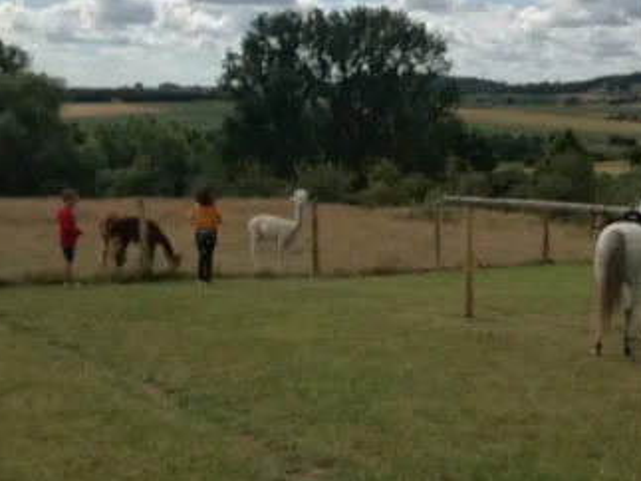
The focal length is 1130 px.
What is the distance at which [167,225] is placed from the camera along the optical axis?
37529mm

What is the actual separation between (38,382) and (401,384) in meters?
3.80

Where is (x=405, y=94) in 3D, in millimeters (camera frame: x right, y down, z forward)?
(5924, -10108, 77455)

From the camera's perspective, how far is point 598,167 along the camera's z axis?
237 ft

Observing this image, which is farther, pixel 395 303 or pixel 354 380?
pixel 395 303

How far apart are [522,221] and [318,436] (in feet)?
109

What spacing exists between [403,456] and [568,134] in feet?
222

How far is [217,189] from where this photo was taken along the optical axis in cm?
6971

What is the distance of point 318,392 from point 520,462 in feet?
9.49

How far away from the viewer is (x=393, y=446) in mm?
9236

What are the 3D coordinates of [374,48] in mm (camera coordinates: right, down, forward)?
(3725, -13270, 77487)

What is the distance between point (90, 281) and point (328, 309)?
6.32m

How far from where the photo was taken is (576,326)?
15.0 metres

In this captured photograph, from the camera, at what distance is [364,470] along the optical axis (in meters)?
8.62

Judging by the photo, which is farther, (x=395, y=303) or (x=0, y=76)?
(x=0, y=76)

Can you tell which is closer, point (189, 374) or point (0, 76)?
point (189, 374)

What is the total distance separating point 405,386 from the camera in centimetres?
1134

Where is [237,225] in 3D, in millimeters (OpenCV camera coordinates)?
(-2843, -524, 39042)

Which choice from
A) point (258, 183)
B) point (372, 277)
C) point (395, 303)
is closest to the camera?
point (395, 303)

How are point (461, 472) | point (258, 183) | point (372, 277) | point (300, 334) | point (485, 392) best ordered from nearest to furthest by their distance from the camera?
point (461, 472) → point (485, 392) → point (300, 334) → point (372, 277) → point (258, 183)

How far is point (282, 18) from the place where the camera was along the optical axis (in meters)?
77.5

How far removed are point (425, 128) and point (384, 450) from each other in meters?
68.9

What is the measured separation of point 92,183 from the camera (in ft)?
241
